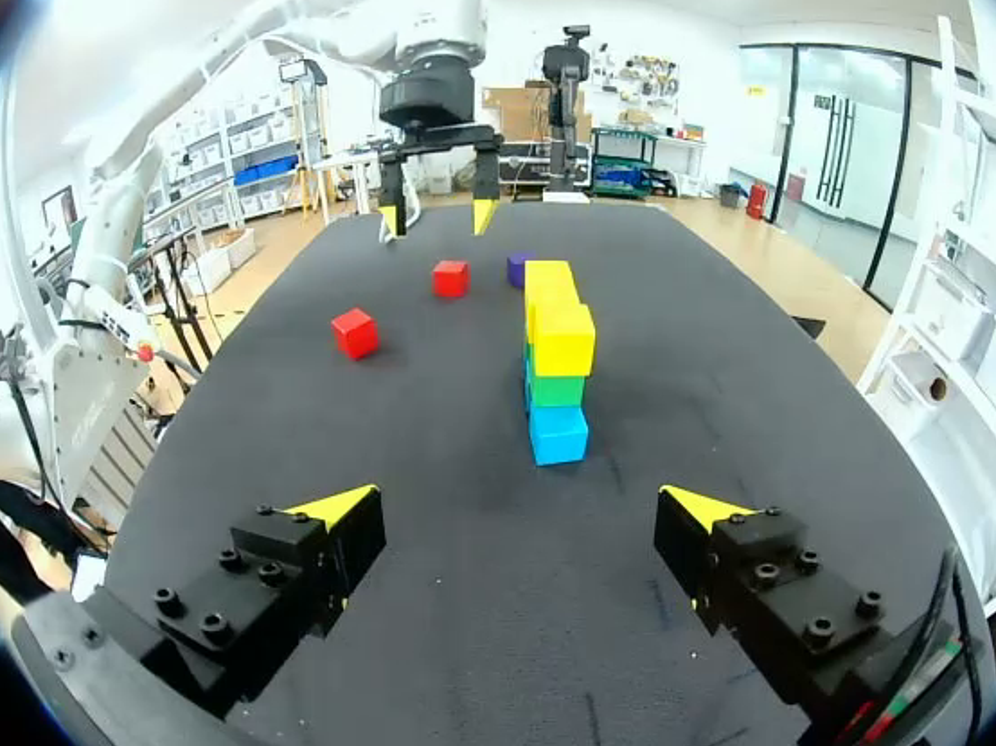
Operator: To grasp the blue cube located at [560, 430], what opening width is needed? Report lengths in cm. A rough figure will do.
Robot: 3cm
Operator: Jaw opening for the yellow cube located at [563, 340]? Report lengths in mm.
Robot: 31mm
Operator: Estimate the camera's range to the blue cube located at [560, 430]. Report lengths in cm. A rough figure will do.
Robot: 22cm
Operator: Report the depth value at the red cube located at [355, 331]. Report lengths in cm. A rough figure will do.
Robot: 30cm
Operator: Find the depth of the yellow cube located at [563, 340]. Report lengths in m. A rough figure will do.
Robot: 0.20m
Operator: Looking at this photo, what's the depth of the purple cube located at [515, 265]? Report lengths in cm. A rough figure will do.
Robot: 41cm
